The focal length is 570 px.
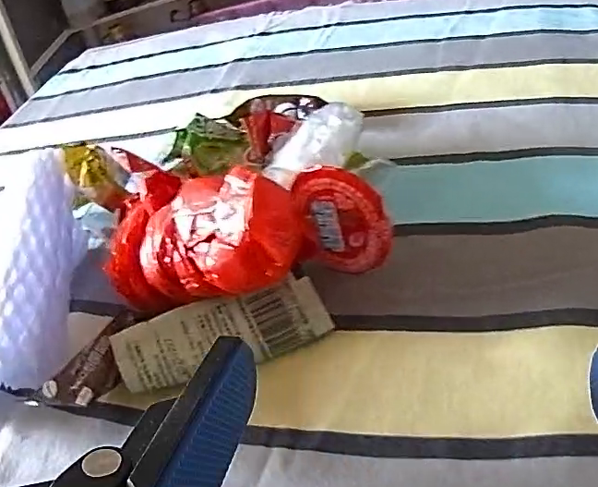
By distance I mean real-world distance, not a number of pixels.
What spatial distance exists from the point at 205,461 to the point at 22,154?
425 mm

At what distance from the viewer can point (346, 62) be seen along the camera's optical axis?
0.39m

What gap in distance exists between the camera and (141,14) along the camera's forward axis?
1310mm

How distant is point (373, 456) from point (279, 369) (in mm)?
52

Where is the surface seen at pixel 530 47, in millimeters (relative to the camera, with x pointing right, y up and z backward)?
(153, 133, -344)

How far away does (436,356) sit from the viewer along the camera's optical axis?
0.19m

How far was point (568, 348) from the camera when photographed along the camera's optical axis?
17.7 cm

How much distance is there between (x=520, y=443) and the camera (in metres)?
0.16

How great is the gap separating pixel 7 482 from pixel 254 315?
0.13 m

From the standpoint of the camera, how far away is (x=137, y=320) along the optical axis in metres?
0.23

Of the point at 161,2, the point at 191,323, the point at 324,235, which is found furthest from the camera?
the point at 161,2

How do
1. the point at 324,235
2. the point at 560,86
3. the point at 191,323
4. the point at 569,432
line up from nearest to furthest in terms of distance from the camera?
the point at 569,432 < the point at 191,323 < the point at 324,235 < the point at 560,86

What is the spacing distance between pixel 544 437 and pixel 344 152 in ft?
0.47

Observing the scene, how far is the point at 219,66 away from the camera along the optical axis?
17.68 inches

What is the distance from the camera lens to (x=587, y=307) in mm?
187

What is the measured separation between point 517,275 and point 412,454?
0.274ft

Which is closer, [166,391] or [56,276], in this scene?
[166,391]

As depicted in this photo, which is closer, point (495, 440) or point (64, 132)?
point (495, 440)

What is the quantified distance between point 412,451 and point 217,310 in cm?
8.9

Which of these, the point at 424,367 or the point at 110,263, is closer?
the point at 424,367

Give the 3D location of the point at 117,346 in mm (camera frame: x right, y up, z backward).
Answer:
(-70, -39, -208)

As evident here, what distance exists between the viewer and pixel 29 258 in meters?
0.23

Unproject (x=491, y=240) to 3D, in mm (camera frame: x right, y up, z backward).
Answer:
(79, 1, -226)
